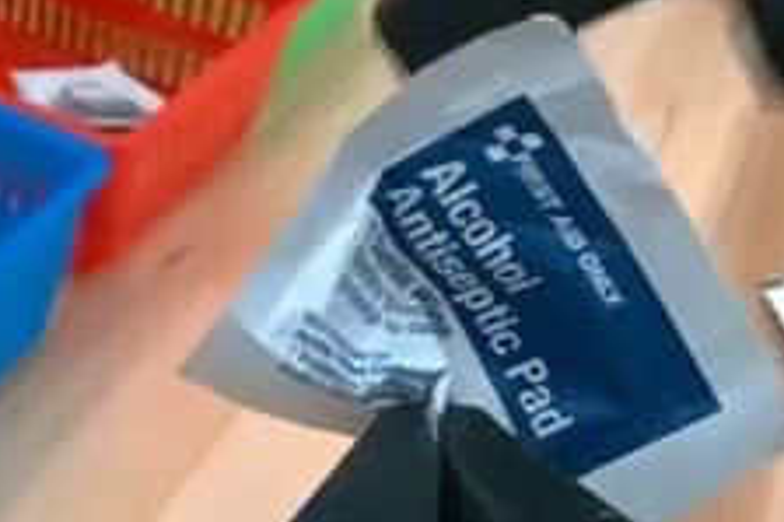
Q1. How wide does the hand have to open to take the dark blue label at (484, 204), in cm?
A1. Probably around 1.7 cm.

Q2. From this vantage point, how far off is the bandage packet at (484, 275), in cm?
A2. Somewhere near 10.1 cm.

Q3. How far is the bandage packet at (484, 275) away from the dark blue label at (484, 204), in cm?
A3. Around 0.6 cm, point to point.

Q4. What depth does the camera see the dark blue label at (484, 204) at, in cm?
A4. The depth is 9.9 cm.

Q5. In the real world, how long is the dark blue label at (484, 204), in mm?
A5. close to 35 mm

